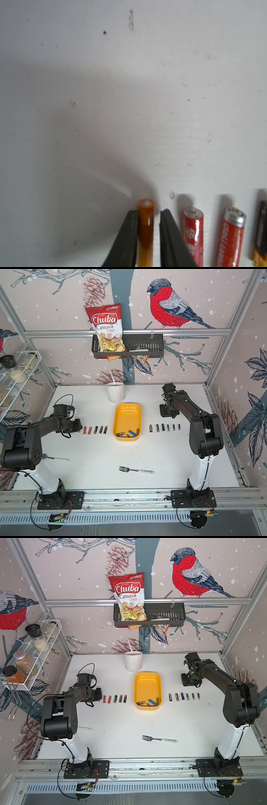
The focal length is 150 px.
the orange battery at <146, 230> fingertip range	0.009 meters
